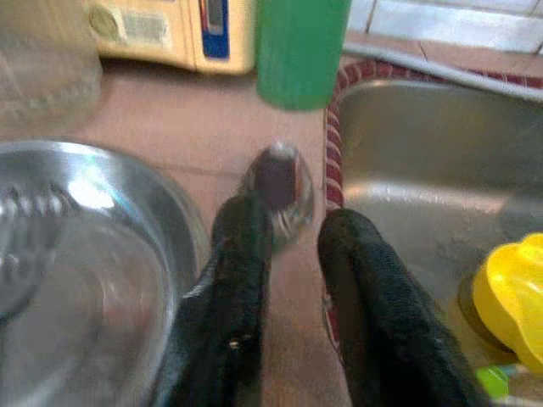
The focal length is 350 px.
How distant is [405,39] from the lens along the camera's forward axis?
370 mm

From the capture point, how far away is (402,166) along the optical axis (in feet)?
1.299

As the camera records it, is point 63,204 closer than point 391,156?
Yes

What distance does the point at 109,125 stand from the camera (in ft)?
0.744

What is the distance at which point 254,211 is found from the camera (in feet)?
0.303

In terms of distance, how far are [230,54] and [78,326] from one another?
0.607 ft

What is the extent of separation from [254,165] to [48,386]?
13.0cm

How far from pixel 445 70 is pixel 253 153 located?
221 millimetres

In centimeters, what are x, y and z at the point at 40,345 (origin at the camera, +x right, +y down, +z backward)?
(-8.8, 5.4, -12.7)

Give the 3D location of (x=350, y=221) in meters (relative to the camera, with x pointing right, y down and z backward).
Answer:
(0.021, 0.005, -0.093)

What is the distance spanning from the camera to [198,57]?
233 millimetres

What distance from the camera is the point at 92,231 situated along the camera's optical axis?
6.19 inches

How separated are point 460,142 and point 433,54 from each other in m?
0.096

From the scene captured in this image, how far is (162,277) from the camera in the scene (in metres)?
0.150

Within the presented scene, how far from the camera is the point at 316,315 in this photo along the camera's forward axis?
145 millimetres

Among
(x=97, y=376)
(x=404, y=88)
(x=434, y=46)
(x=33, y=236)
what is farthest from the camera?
(x=434, y=46)

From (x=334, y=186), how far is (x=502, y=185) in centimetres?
31.5

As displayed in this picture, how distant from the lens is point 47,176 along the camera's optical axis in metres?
0.158

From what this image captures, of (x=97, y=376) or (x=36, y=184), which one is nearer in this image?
(x=97, y=376)

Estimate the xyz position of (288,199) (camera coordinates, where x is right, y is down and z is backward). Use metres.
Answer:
(0.007, -0.001, -0.177)

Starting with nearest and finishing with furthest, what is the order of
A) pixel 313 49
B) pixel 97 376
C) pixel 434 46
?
pixel 97 376 < pixel 313 49 < pixel 434 46

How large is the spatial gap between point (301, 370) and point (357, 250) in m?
0.075

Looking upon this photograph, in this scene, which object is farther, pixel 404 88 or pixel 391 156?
pixel 391 156
